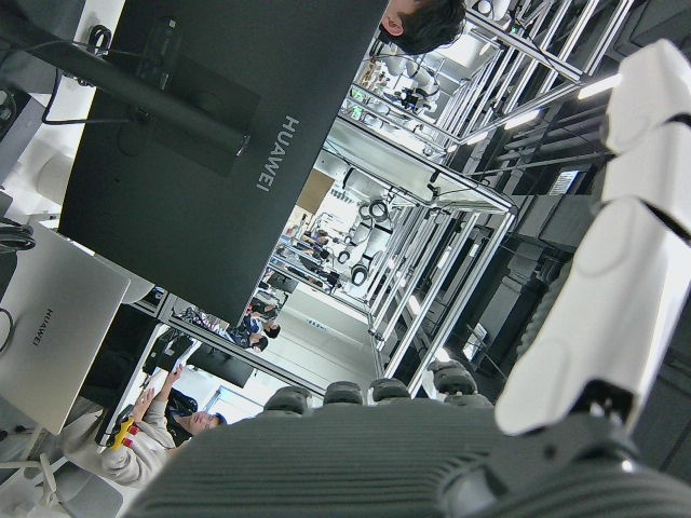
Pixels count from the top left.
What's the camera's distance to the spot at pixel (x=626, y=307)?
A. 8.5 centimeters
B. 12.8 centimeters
B
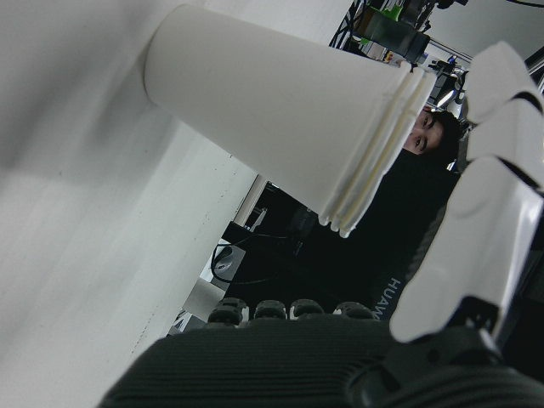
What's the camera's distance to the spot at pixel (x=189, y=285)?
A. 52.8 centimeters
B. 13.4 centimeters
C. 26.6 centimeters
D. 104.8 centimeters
A
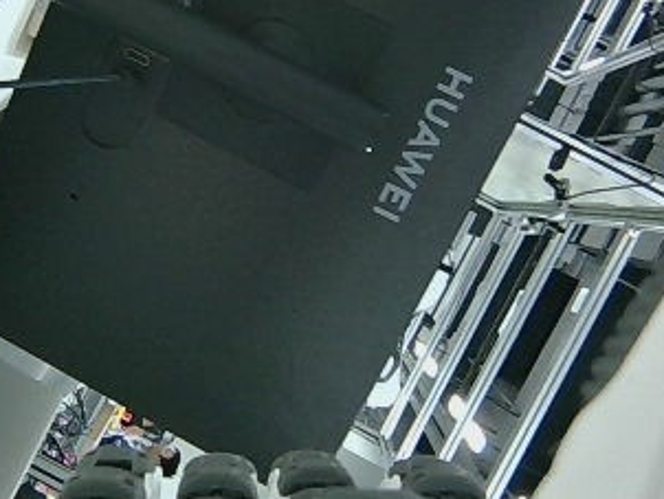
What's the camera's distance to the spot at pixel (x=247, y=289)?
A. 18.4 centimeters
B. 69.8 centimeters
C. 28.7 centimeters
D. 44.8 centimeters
B
